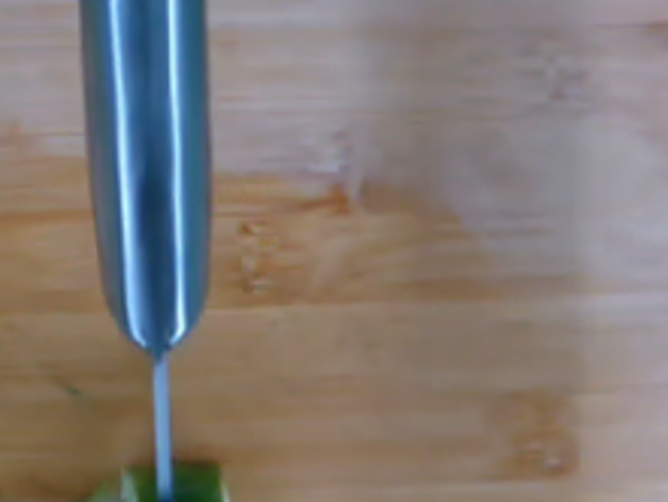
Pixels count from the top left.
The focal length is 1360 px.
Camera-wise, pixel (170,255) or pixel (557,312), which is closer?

Pixel (170,255).

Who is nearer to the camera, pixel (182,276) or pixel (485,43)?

Pixel (182,276).

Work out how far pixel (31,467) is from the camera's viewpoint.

0.301 meters.

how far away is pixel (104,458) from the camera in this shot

0.303 meters.

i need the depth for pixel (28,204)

0.303 meters.

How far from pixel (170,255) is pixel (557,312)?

0.169 meters.

